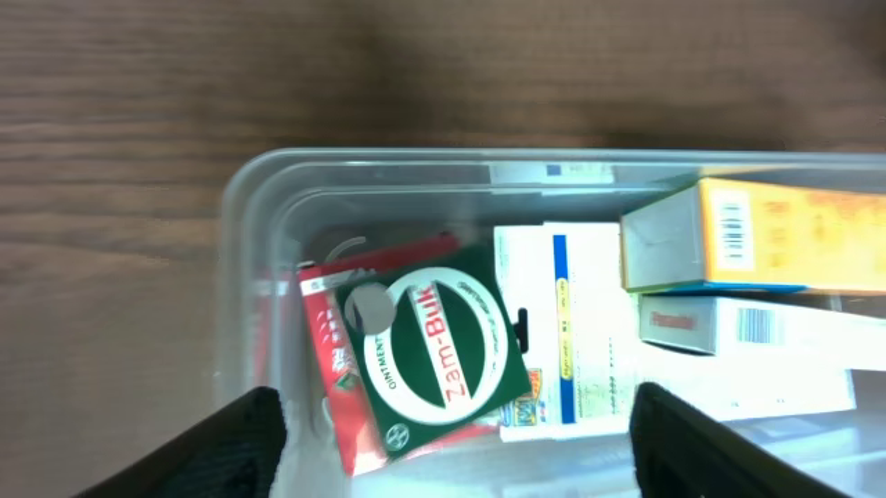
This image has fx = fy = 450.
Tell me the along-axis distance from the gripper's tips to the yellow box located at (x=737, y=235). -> 3.2 in
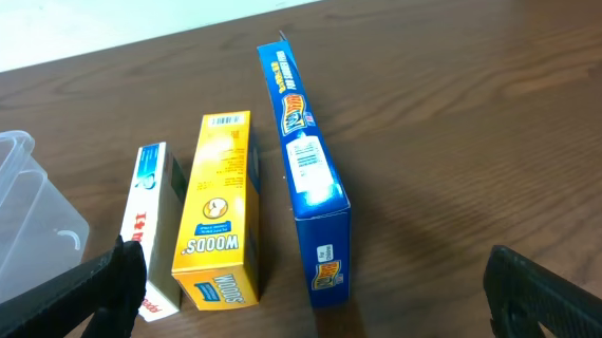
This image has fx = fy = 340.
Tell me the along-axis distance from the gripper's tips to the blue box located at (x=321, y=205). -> 2.3 in
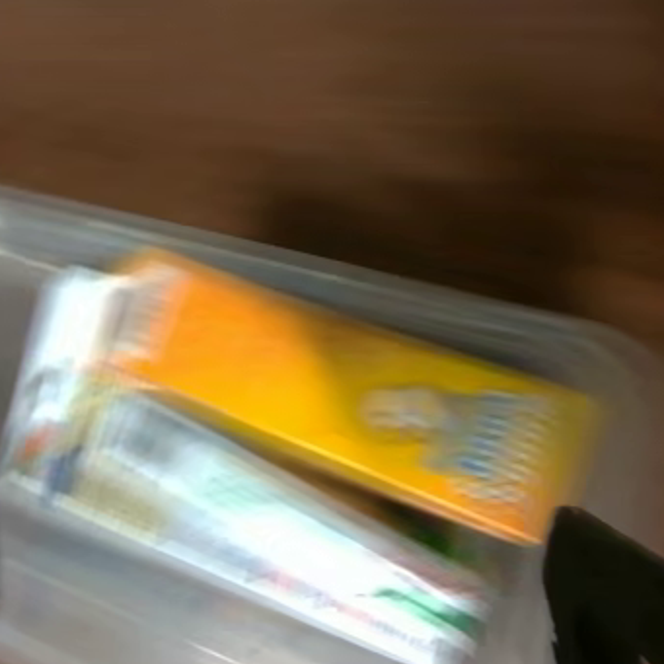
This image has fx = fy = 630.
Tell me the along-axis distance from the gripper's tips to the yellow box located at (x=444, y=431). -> 2.7 in
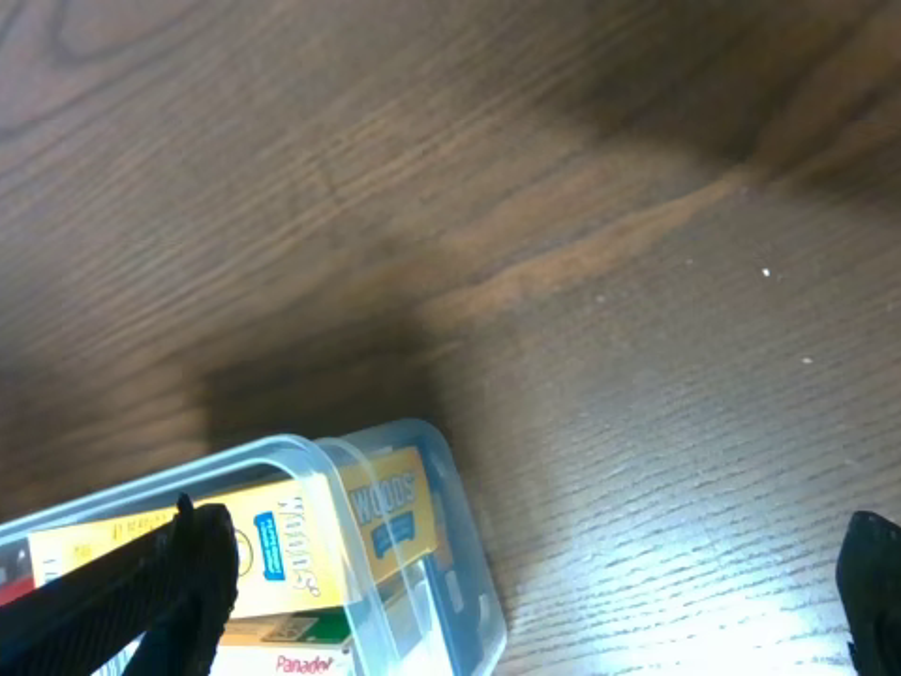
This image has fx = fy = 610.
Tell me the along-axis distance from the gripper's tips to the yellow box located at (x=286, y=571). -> 2.8 in
